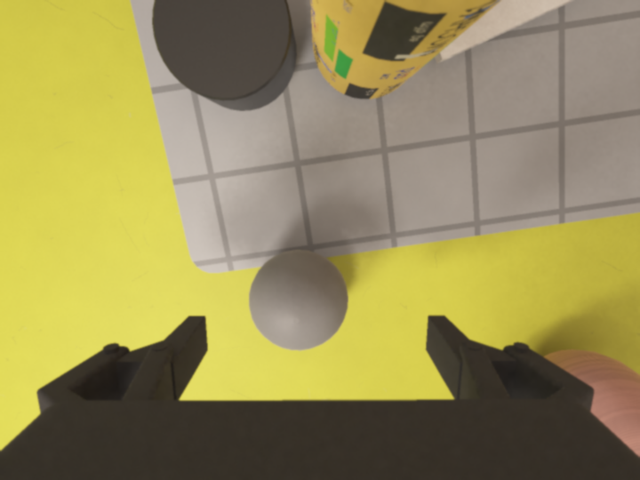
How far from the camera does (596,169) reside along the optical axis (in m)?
0.200

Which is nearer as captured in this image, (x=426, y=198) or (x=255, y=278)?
(x=255, y=278)

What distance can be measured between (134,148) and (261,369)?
14.6 cm

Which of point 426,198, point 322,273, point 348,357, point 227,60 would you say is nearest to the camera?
point 227,60

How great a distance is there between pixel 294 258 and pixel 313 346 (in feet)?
0.141

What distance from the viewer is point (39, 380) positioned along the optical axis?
22.8cm

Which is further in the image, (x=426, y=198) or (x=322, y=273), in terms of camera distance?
(x=426, y=198)

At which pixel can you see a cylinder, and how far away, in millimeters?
(228, 48), 150 millimeters

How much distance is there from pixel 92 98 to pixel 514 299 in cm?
25.8

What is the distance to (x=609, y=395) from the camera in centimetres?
17.2

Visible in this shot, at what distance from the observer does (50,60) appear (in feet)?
0.616

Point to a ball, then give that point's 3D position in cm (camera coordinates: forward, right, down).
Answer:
(298, 300), at (16.4, -1.0, 2.7)

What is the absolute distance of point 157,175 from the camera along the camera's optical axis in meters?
0.201

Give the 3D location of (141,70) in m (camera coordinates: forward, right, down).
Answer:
(0.189, -0.091, -0.087)

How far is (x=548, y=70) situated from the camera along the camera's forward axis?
189 mm

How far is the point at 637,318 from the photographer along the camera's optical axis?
0.221 m

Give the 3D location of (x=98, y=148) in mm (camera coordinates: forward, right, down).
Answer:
(197, -118, -49)

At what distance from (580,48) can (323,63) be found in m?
0.134

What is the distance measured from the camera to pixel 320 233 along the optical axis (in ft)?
0.679
